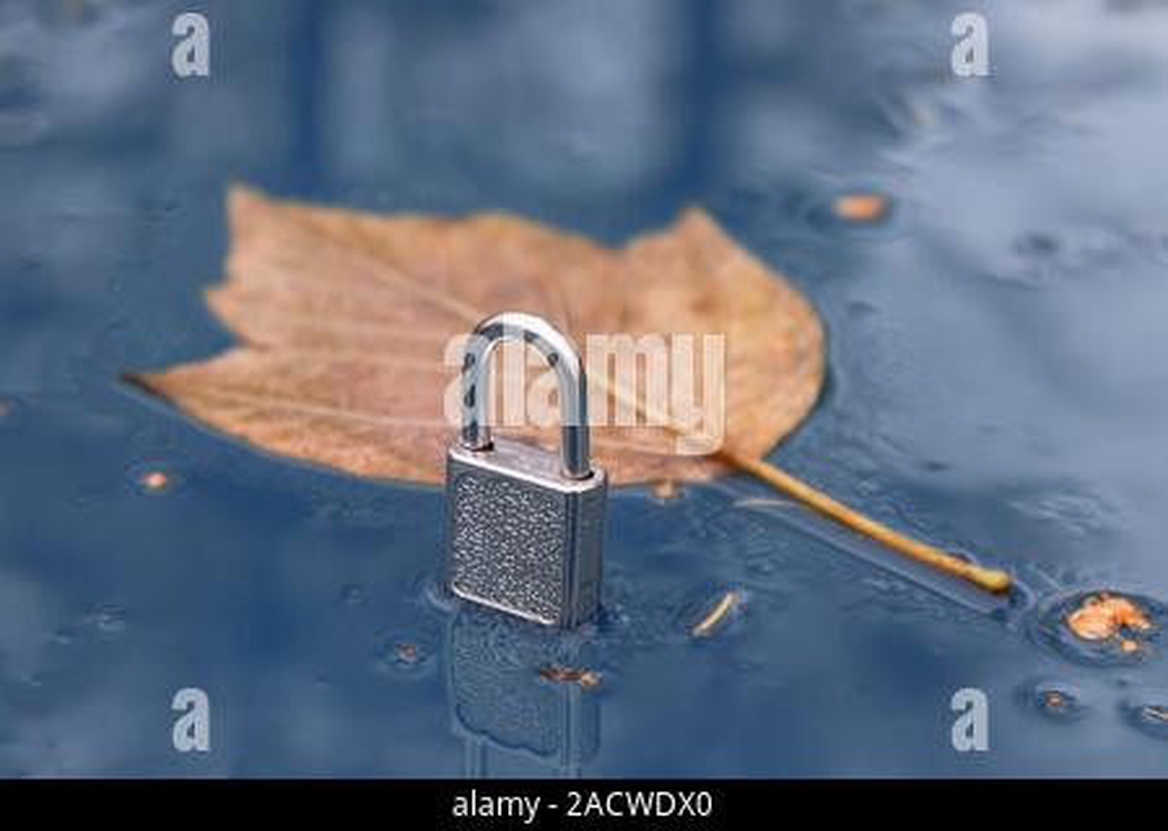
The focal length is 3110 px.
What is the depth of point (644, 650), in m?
0.38
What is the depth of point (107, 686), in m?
0.38
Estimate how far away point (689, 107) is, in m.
0.50
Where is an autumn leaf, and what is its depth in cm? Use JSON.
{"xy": [455, 273], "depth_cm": 44.7}
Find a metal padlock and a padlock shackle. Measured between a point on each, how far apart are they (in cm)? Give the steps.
Metal padlock: pixel (525, 492), depth ≈ 37.9 cm
Padlock shackle: pixel (564, 377), depth ≈ 37.1 cm
Offset across the image ≈ 1.5 cm
Depth offset = 37.9 - 37.1 = 0.8 cm
Straight-line distance = √(offset across the image² + depth offset²) = √(1.5² + 0.8²) = 1.7 cm
